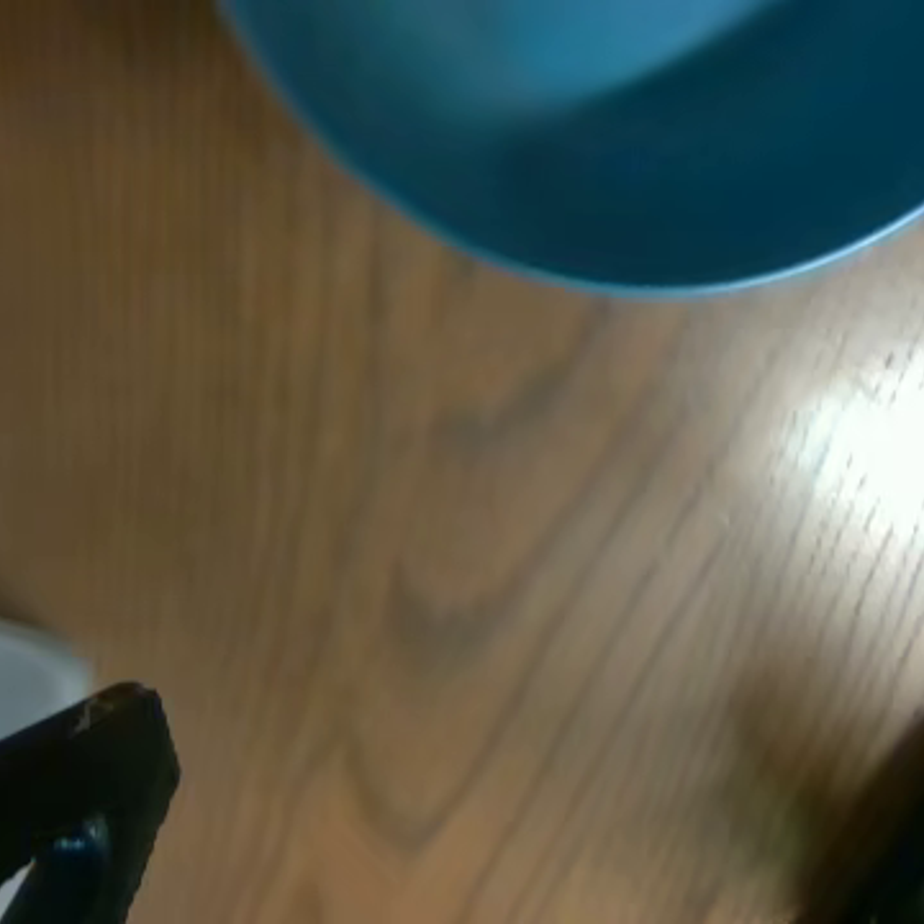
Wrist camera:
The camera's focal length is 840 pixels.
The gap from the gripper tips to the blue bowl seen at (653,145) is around 163 millimetres.
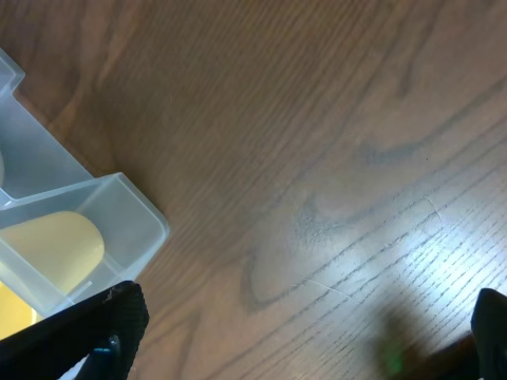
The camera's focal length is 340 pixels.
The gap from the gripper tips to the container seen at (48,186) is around 301 millimetres.
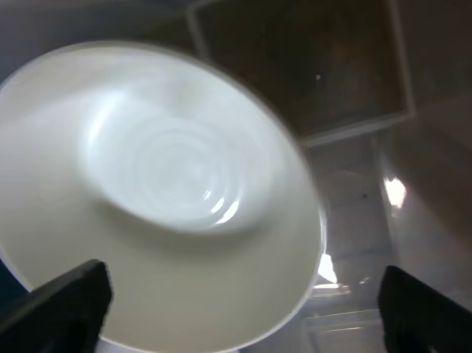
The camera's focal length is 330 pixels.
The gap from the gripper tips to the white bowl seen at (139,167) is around 83 millimetres.
